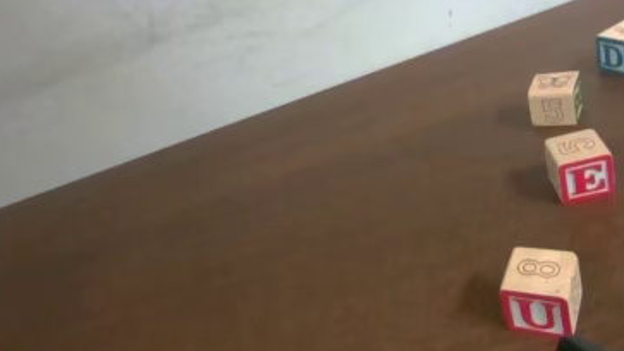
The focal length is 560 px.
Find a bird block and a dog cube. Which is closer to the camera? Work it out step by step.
Bird block: at (578, 155), depth ≈ 32.8 cm
Dog cube: at (540, 286), depth ≈ 26.1 cm
Depths: 26.1 < 32.8
Closer to the camera: dog cube
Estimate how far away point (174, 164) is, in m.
0.606
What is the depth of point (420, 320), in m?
0.309
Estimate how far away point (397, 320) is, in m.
0.315
